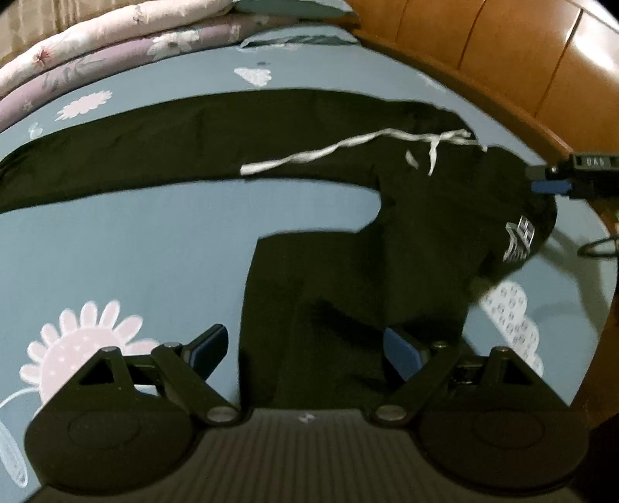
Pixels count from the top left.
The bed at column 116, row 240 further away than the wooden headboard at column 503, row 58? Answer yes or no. no
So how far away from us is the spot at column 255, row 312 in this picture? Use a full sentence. The distance from the camera to the spot at column 255, row 312 is 19.9 cm.
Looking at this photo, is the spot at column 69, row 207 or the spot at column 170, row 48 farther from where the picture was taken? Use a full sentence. Of the spot at column 69, row 207 and the spot at column 170, row 48, the one with the larger depth is the spot at column 170, row 48.
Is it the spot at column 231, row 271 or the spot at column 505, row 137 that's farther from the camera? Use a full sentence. Measured from the camera, the farther of the spot at column 231, row 271 and the spot at column 505, row 137 is the spot at column 505, row 137.
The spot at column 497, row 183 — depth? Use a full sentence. The image puts the spot at column 497, row 183 at a depth of 32.1 cm.
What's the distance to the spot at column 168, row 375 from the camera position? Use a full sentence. The camera is separated from the spot at column 168, row 375 by 7.7 cm.
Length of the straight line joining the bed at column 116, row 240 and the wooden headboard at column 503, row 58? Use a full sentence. The segment joining the bed at column 116, row 240 and the wooden headboard at column 503, row 58 has a length of 86.3 cm.
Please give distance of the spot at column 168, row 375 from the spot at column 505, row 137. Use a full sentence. The vector from the spot at column 168, row 375 to the spot at column 505, row 137 has a length of 72.3 cm.
